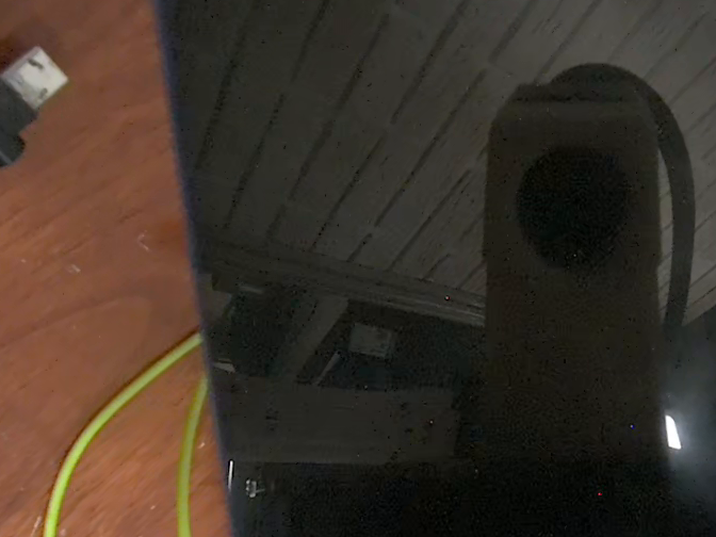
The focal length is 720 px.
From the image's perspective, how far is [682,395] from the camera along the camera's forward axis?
0.06m

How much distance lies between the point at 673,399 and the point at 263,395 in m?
0.04

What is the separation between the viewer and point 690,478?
6.2 cm

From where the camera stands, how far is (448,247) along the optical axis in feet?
0.22

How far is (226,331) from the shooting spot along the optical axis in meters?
0.07

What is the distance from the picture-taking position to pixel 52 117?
17.9cm

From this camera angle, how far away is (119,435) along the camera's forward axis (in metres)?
0.21

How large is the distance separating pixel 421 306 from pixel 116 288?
0.460 ft

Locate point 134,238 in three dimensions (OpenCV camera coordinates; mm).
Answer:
(-49, -5, 195)

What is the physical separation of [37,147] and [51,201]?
0.035 feet

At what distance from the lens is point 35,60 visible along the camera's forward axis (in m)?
0.17

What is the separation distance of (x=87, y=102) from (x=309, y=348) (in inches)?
4.94

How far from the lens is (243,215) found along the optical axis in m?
0.07

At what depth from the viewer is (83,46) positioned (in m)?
0.18

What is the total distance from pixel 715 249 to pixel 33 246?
15.6cm

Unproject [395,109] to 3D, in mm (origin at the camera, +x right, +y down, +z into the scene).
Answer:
(4, -13, 68)

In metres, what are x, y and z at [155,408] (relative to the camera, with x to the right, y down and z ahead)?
(-0.051, 0.036, 0.210)
